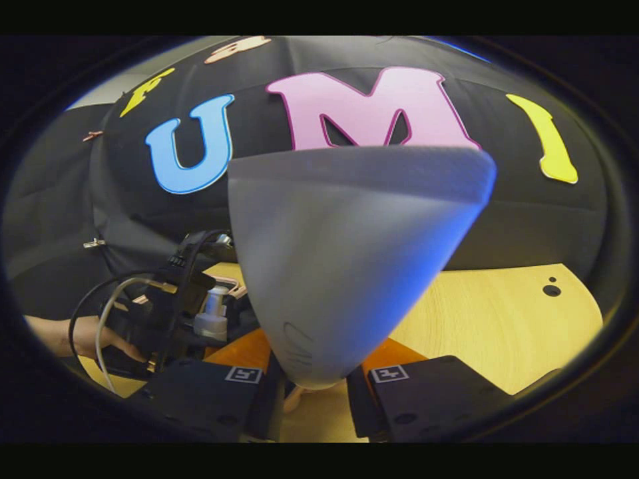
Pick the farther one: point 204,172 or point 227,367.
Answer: point 204,172
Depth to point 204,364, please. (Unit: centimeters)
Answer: about 6.0 centimetres
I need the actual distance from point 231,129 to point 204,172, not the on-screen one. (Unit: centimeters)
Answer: about 15.1 centimetres
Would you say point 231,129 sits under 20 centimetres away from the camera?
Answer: no
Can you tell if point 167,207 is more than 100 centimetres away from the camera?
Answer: no
